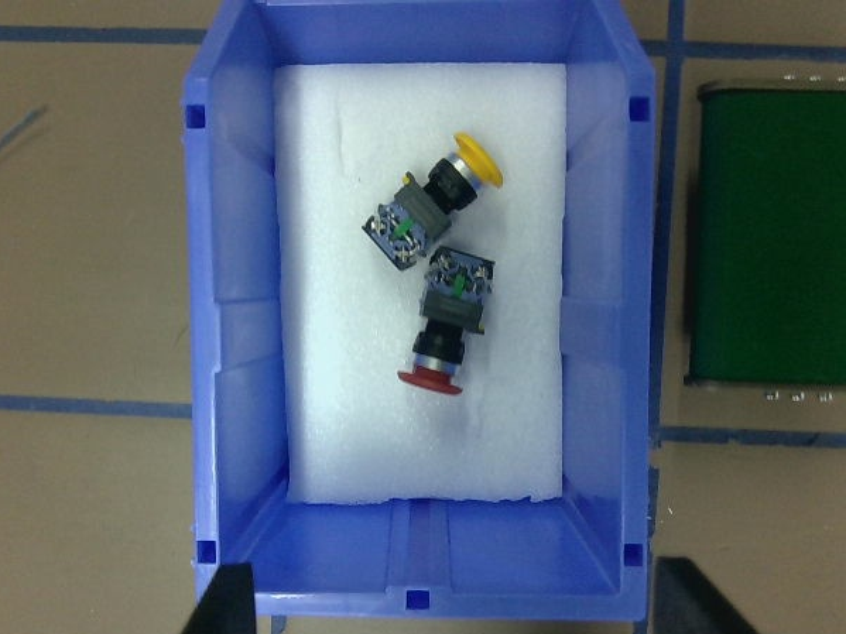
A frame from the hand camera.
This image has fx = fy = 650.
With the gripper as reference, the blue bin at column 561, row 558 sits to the right.
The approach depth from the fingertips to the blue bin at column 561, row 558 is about 15.6 centimetres.
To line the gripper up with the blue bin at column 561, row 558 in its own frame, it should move 6.7 centimetres to the right and 6.7 centimetres down.
